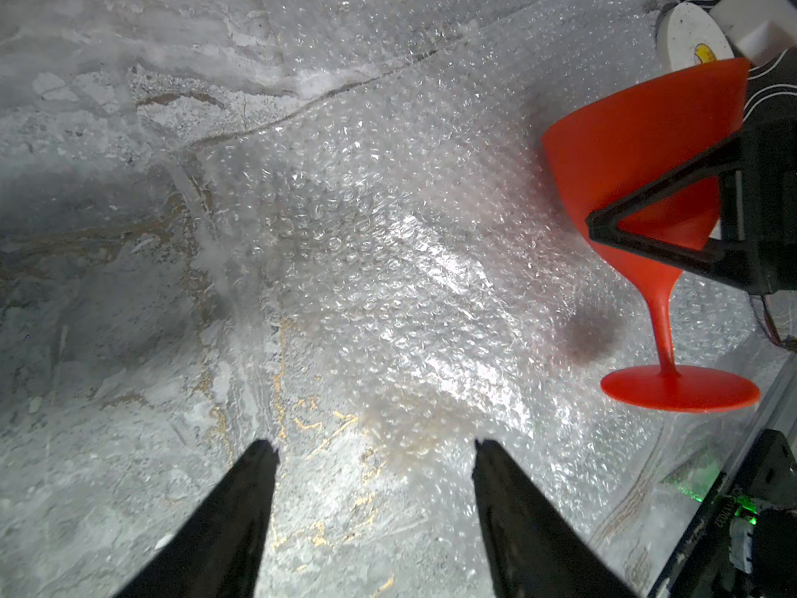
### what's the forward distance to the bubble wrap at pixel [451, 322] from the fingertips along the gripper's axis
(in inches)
Looks like 4.8 in.

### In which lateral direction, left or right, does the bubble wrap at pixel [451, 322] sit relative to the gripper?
That's right.

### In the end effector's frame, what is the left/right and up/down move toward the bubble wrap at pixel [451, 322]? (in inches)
It's 1.7 in right and 1.6 in down.

